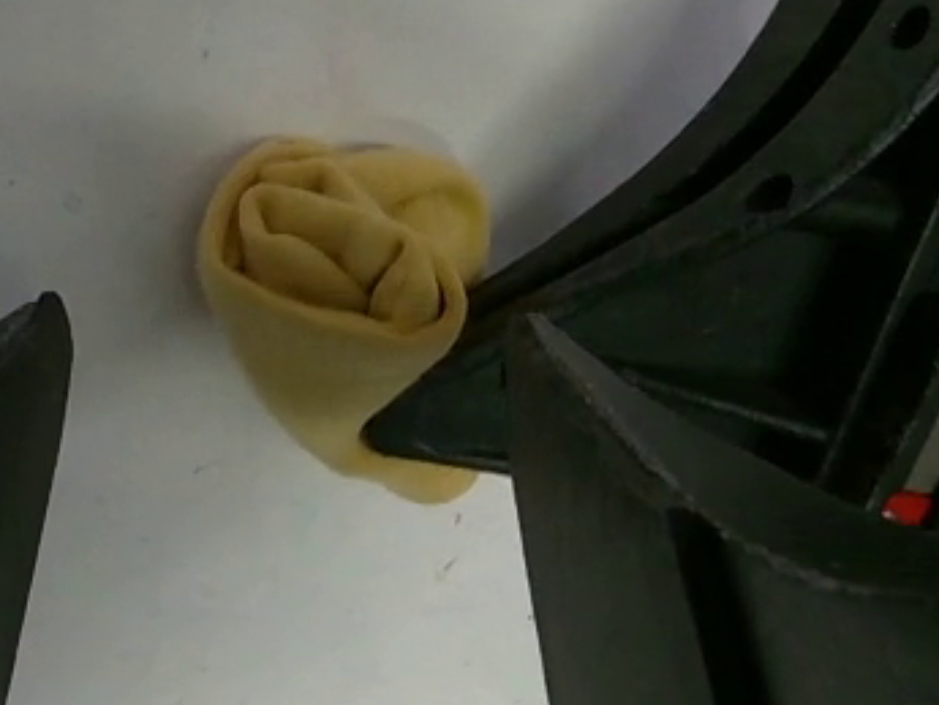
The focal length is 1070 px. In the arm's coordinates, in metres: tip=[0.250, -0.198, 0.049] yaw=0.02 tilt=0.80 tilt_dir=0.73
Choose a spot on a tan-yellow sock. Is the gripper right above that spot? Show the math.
Tan-yellow sock: at (341, 254)
Going straight down, the gripper lands at: (148, 239)
Error right in the image ≈ 0.024 m
Error up in the image ≈ -0.001 m
Image right, in the arm's axes = (cos(yaw), sin(yaw)) = (cos(0.02), sin(0.02)) = (1.000, 0.020)
Image up, in the arm's axes = (-sin(yaw), cos(yaw)) = (-0.020, 1.000)
Move = error right * image right + error up * image up = 0.024 * (1.000, 0.020) + (-0.001) * (-0.020, 1.000) = (0.024, -0.001) m
Target = tip + move = (0.250, -0.198) + (0.024, -0.001) = (0.274, -0.199) m
Length of the move = sqrt(0.024^2 + (-0.001)^2) = 0.024 m
Lined up (within 0.02 m)? 0.024 >= 0.02, so no
